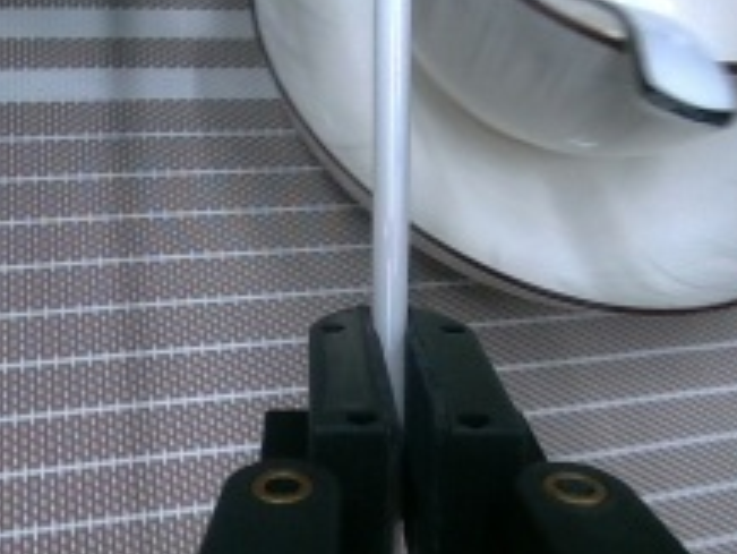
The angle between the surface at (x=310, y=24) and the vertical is 55°.
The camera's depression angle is 59°.
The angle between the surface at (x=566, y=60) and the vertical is 7°.
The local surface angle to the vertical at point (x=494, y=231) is 74°.
